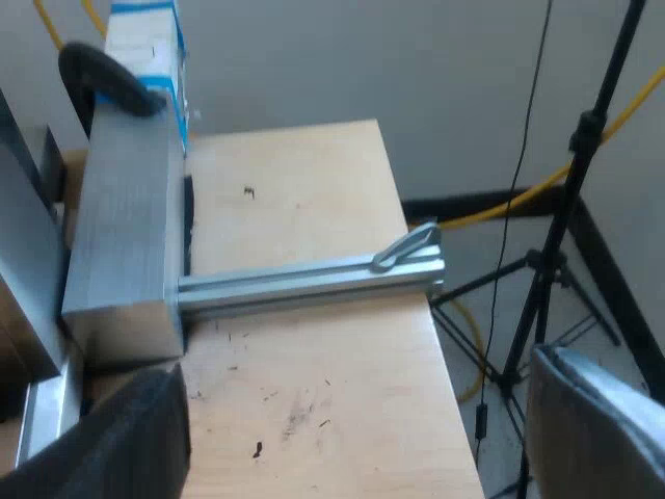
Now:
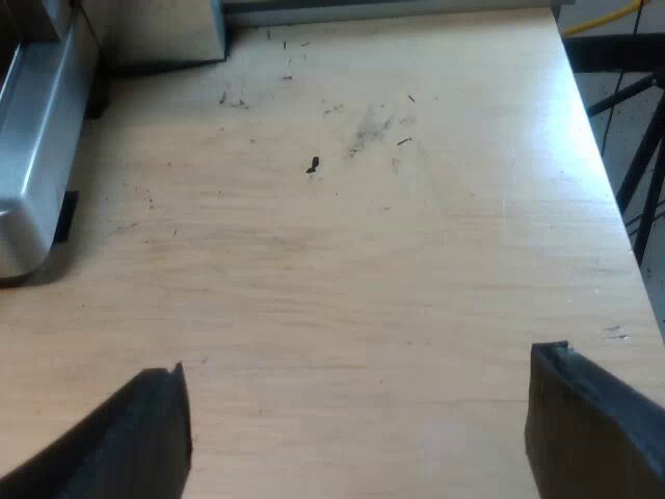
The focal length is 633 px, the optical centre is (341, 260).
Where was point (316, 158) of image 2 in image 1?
[259, 443]
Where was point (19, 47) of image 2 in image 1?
[29, 386]
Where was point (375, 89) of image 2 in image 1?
[301, 375]
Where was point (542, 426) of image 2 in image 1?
on the gripper
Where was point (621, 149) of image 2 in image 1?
[517, 293]
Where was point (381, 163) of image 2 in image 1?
[309, 444]
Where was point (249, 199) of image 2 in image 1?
[210, 486]
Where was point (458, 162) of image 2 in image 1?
[366, 440]
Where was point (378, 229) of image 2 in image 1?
out of view
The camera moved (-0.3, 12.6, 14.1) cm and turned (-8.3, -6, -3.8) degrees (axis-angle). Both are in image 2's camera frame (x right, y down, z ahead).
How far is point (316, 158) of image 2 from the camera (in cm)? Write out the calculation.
Match in image 1: (259, 443)
Lens distortion: small
With the camera's turn undone = (259, 443) rotated by (8.3, 6, 3.8) degrees = (319, 342)
Parallax in y = 342 - 158 = 184 px
Pixels from centre = 342 - 260 = 82 px
Depth = (focal length * move down - pixels from centre * move ahead) / parallax = (633 * 12.6 - 82 * 14.1) / 184 = (7975.8 - 1156.2) / 184 = 6819.6 / 184 = 37.1 cm
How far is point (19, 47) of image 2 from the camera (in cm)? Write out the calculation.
Match in image 1: (29, 386)
Lens distortion: small
With the camera's turn undone = (29, 386) rotated by (8.3, 6, 3.8) degrees = (108, 272)
Parallax in y = 272 - 47 = 225 px
Pixels from centre = 272 - 260 = 12 px
Depth = (focal length * move down - pixels from centre * move ahead) / parallax = (633 * 12.6 - 12 * 14.1) / 225 = (7975.8 - 169.2) / 225 = 7806.6 / 225 = 34.7 cm
